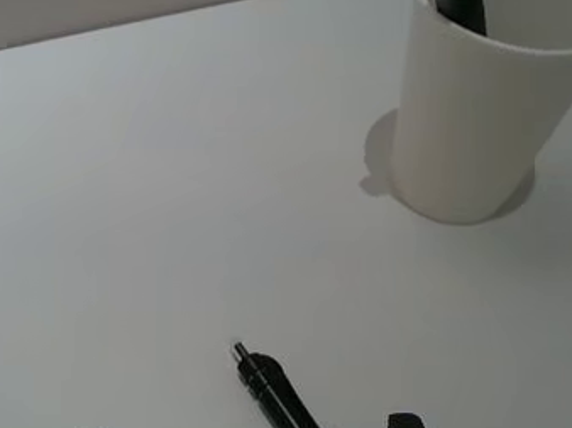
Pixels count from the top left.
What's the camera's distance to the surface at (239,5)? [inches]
18.6 inches.
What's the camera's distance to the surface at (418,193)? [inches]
13.6 inches.
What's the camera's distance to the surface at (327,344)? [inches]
11.8 inches.
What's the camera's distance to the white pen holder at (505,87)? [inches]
10.8 inches.
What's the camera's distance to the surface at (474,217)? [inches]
13.8 inches.
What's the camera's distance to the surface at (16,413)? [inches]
10.2 inches.
